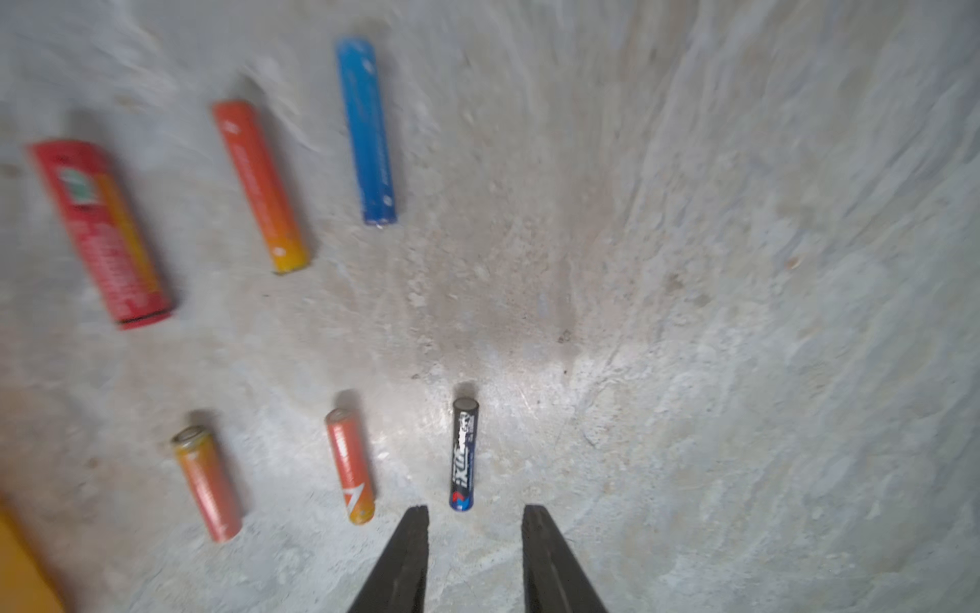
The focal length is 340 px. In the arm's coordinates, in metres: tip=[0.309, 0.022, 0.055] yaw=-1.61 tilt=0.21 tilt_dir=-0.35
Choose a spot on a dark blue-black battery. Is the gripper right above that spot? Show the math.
Dark blue-black battery: pixel (464, 407)
Spot straight below the gripper: (470, 439)
Gap right in the picture ≈ -0.002 m
Gap up in the picture ≈ 0.012 m
Picture right, in the arm's axes = (cos(yaw), sin(yaw)) = (cos(-1.61), sin(-1.61)) = (-0.039, -0.999)
Picture up, in the arm's axes = (-sin(yaw), cos(yaw)) = (0.999, -0.039)
Move = gap right · picture right + gap up · picture up = -0.002 · (-0.039, -0.999) + 0.012 · (0.999, -0.039) = (0.012, 0.002) m
Goal = tip + move = (0.309, 0.022) + (0.012, 0.002) = (0.321, 0.024) m
Distance to move = √(0.012² + 0.002²) = 0.012 m
Lined up (within 0.02 m)? 0.012 < 0.02, so yes
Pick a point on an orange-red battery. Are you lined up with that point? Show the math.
Orange-red battery: pixel (195, 450)
Spot straight below the gripper: (470, 439)
Gap right in the picture ≈ -0.098 m
Gap up in the picture ≈ 0.001 m
Picture right, in the arm's axes = (cos(yaw), sin(yaw)) = (cos(-1.61), sin(-1.61)) = (-0.039, -0.999)
Picture up, in the arm's axes = (-sin(yaw), cos(yaw)) = (0.999, -0.039)
Move = gap right · picture right + gap up · picture up = -0.098 · (-0.039, -0.999) + 0.001 · (0.999, -0.039) = (0.005, 0.098) m
Goal = tip + move = (0.309, 0.022) + (0.005, 0.098) = (0.314, 0.120) m
Distance to move = √(0.005² + 0.098²) = 0.098 m
Lined up (within 0.02 m)? 0.098 ≥ 0.02, so no
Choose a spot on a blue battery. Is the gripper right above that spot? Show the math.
Blue battery: pixel (355, 52)
Spot straight below the gripper: (470, 439)
Gap right in the picture ≈ -0.031 m
Gap up in the picture ≈ 0.114 m
Picture right, in the arm's axes = (cos(yaw), sin(yaw)) = (cos(-1.61), sin(-1.61)) = (-0.039, -0.999)
Picture up, in the arm's axes = (-sin(yaw), cos(yaw)) = (0.999, -0.039)
Move = gap right · picture right + gap up · picture up = -0.031 · (-0.039, -0.999) + 0.114 · (0.999, -0.039) = (0.115, 0.027) m
Goal = tip + move = (0.309, 0.022) + (0.115, 0.027) = (0.424, 0.049) m
Distance to move = √(0.115² + 0.027²) = 0.118 m
Lined up (within 0.02 m)? 0.118 ≥ 0.02, so no
